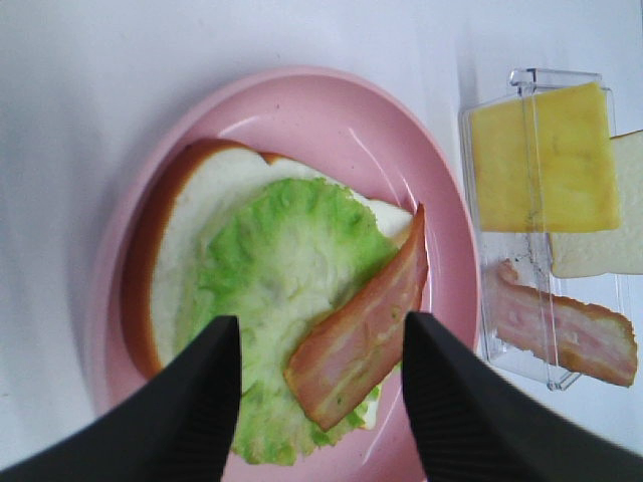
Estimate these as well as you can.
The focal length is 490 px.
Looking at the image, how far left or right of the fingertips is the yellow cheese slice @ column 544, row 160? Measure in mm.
133 mm to the right
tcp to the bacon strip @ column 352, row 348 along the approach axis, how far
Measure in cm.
7.7 cm
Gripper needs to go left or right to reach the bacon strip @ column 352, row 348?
right
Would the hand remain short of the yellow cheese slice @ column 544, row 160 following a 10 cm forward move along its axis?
yes
